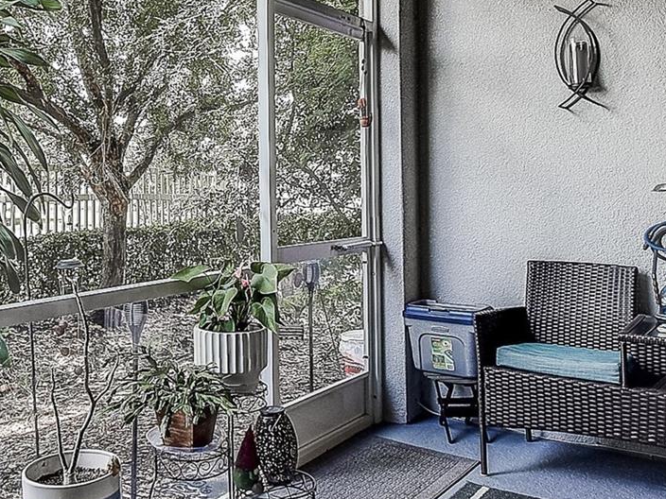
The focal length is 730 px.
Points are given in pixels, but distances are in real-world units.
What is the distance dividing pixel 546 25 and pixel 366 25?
2.87 feet

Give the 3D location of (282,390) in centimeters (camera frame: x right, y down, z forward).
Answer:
(-24, 62, 330)

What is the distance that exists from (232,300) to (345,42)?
1891 millimetres

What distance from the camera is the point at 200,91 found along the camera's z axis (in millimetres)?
2794

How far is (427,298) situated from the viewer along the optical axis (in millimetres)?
4253

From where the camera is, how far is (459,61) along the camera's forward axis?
404 cm

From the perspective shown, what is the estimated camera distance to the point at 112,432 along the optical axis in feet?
8.22

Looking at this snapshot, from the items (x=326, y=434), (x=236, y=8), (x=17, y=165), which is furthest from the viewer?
(x=326, y=434)

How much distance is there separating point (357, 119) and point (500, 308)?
3.92 ft

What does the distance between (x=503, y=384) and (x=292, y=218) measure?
1165 millimetres

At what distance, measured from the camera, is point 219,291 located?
2.45 metres

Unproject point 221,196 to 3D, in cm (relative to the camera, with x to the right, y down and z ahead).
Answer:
(-47, -22, 297)

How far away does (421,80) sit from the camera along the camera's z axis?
4.15 m

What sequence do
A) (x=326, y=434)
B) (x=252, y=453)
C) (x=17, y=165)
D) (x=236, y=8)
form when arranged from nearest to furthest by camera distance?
(x=17, y=165) → (x=252, y=453) → (x=236, y=8) → (x=326, y=434)

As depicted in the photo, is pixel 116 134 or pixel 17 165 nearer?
pixel 17 165

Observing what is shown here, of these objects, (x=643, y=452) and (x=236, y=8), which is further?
(x=643, y=452)

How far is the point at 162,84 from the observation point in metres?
2.60

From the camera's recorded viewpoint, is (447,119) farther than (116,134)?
Yes

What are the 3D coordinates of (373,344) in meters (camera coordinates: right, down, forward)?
(0.18, 0.50, 4.04)

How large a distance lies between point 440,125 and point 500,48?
495mm

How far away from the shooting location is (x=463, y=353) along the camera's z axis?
12.4 ft

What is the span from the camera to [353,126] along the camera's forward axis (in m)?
3.91

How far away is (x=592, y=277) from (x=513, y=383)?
706 mm
